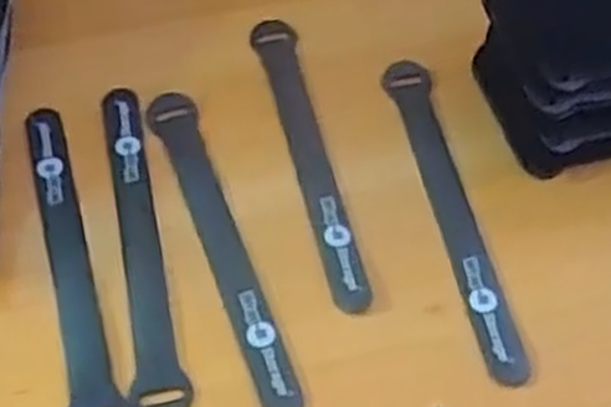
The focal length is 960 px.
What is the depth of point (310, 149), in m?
0.513
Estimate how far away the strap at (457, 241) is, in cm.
48.8
